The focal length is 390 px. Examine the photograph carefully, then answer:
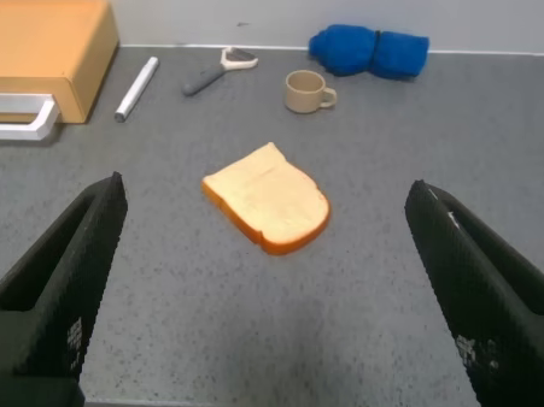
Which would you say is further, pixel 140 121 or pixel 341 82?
pixel 341 82

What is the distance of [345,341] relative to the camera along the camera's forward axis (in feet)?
1.215

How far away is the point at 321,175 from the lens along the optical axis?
0.498 m

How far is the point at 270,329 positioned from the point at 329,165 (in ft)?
0.754

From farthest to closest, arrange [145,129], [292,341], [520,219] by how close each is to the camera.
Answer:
[145,129] → [520,219] → [292,341]

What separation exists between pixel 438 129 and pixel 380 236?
21.5 cm

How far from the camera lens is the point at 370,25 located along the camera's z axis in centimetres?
65.2

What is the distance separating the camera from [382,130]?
55.8 centimetres

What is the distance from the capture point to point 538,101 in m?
0.619

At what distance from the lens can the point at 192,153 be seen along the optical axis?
19.92 inches

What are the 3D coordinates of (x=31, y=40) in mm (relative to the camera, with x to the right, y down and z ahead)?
(-340, -232, 525)

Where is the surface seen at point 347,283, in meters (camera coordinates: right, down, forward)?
(0.077, 0.082, 0.407)

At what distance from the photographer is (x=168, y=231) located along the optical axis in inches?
16.89

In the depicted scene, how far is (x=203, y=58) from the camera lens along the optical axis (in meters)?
0.639

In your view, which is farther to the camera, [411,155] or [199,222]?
[411,155]

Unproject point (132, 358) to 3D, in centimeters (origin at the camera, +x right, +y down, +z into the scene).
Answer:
(-12.7, 14.1, 34.3)

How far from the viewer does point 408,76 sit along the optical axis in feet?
2.041

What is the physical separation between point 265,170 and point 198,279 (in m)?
0.154

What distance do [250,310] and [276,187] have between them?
145mm

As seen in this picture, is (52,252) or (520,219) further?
(520,219)

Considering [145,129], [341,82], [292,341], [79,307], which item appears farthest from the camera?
[341,82]

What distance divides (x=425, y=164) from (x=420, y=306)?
202mm

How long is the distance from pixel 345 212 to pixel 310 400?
0.210 meters
